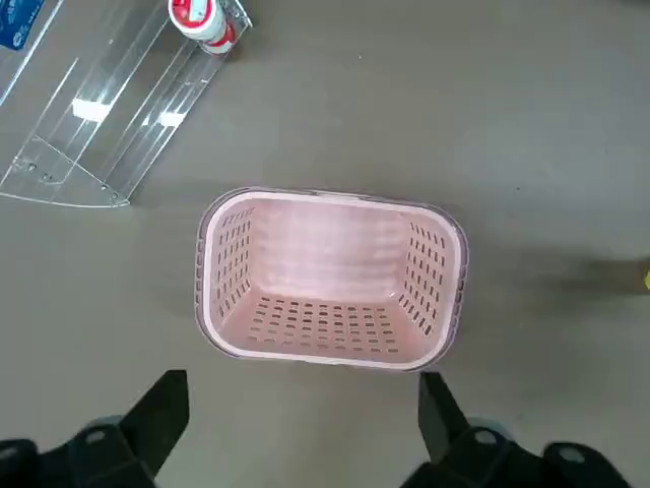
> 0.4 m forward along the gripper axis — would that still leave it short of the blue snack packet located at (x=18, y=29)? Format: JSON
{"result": false}
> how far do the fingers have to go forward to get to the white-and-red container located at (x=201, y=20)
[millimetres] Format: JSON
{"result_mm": 306}
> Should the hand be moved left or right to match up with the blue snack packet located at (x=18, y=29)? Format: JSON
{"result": "left"}
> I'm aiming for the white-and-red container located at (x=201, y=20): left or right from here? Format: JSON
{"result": "left"}
